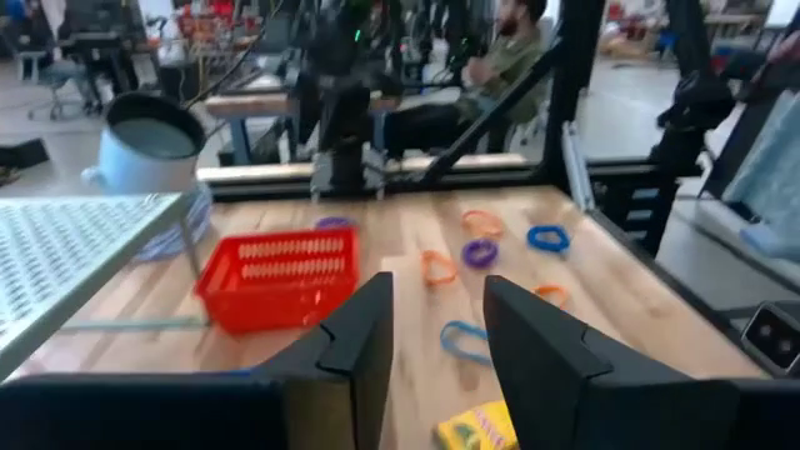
To bring the jaws onto the yellow packet seen at (475,429) vertically in the wrist view, the gripper should travel one hundred seventy-seven millimetres down.
The left-right offset of the yellow packet seen at (475,429) with respect to the end effector is forty-one millimetres right.
Projected onto the approach axis, the distance from the fingertips to the yellow packet seen at (475,429) comes to one hundred twenty-four millimetres.
